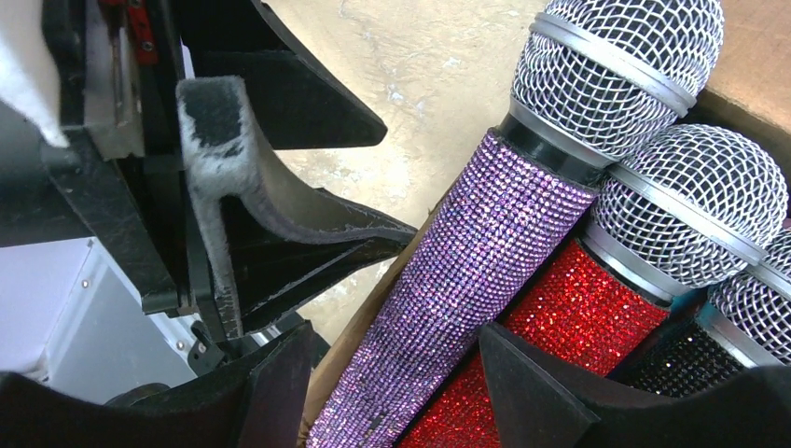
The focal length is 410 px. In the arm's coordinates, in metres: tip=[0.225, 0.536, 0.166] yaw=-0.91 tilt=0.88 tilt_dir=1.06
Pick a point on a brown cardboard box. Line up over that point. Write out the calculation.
Brown cardboard box: at (745, 98)
Going straight down, the gripper lands at: (396, 328)
Offset right in the image ≈ 0.107 m
Offset up in the image ≈ 0.070 m
Image right, in the arm's axes = (cos(yaw), sin(yaw)) = (cos(-0.91), sin(-0.91)) = (0.614, -0.790)
Image up, in the arm's axes = (-sin(yaw), cos(yaw)) = (0.790, 0.614)
Move = offset right × image right + offset up × image up = 0.107 × (0.614, -0.790) + 0.070 × (0.790, 0.614) = (0.121, -0.042) m
Target = tip + move = (0.225, 0.536) + (0.121, -0.042) = (0.346, 0.494) m
Distance to move = √(0.121² + (-0.042)²) = 0.128 m
Lined up before the move (within 0.02 m)? 0.128 ≥ 0.02, so no
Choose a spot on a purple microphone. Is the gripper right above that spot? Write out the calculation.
Purple microphone: at (618, 58)
Going straight down, the gripper lands at: (396, 328)
Offset right in the image ≈ 0.072 m
Offset up in the image ≈ 0.075 m
Image right, in the arm's axes = (cos(yaw), sin(yaw)) = (cos(-0.91), sin(-0.91)) = (0.614, -0.790)
Image up, in the arm's axes = (-sin(yaw), cos(yaw)) = (0.790, 0.614)
Move = offset right × image right + offset up × image up = 0.072 × (0.614, -0.790) + 0.075 × (0.790, 0.614) = (0.103, -0.011) m
Target = tip + move = (0.225, 0.536) + (0.103, -0.011) = (0.328, 0.525) m
Distance to move = √(0.103² + (-0.011)²) = 0.104 m
Lined up (within 0.02 m)? 0.104 ≥ 0.02, so no
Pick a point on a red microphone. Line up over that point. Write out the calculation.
Red microphone: at (679, 229)
Going straight down, the gripper lands at: (396, 328)
Offset right in the image ≈ 0.087 m
Offset up in the image ≈ 0.034 m
Image right, in the arm's axes = (cos(yaw), sin(yaw)) = (cos(-0.91), sin(-0.91)) = (0.614, -0.790)
Image up, in the arm's axes = (-sin(yaw), cos(yaw)) = (0.790, 0.614)
Move = offset right × image right + offset up × image up = 0.087 × (0.614, -0.790) + 0.034 × (0.790, 0.614) = (0.080, -0.048) m
Target = tip + move = (0.225, 0.536) + (0.080, -0.048) = (0.305, 0.488) m
Distance to move = √(0.080² + (-0.048)²) = 0.093 m
Lined up before the move (within 0.02 m)? 0.093 ≥ 0.02, so no
